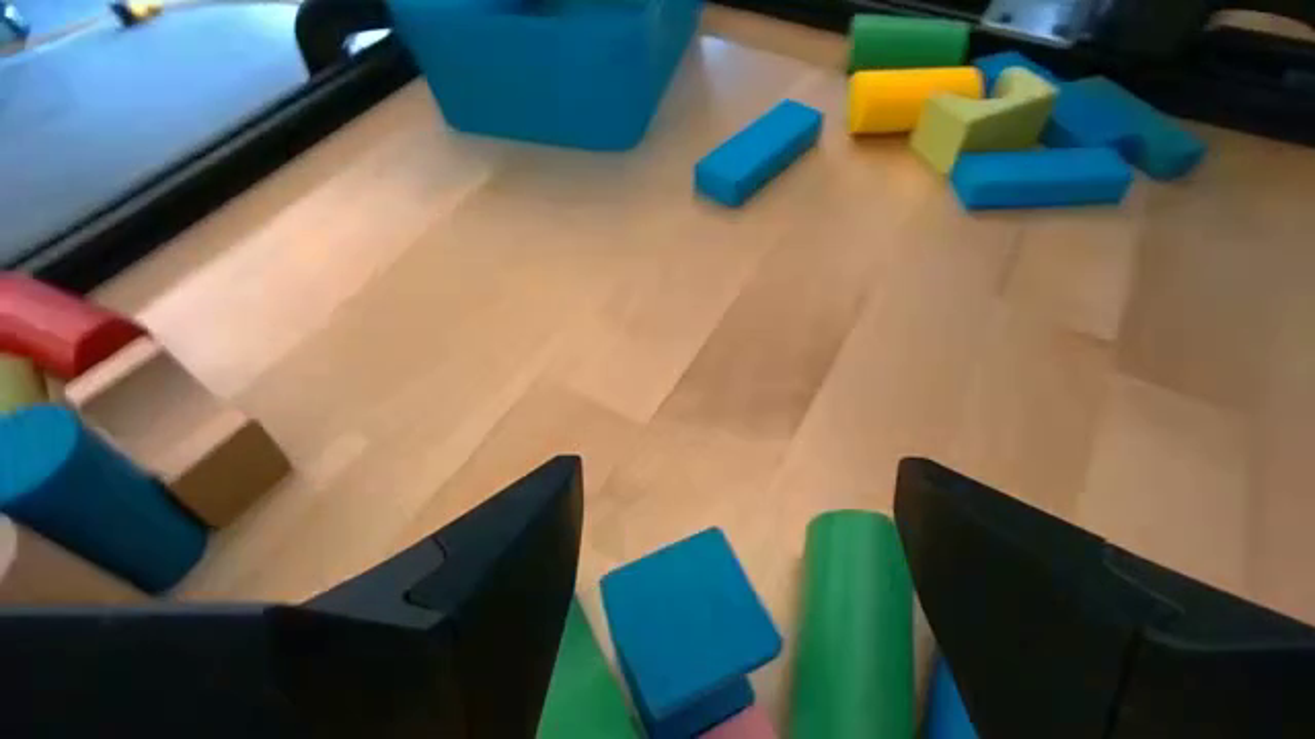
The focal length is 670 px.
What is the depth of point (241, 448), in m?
0.207
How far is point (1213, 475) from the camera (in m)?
0.223
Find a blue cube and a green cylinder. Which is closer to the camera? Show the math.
Blue cube: at (689, 614), depth ≈ 13.8 cm
Green cylinder: at (853, 614), depth ≈ 16.8 cm
Depths: 13.8 < 16.8
Closer: blue cube
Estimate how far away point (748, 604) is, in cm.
13.9
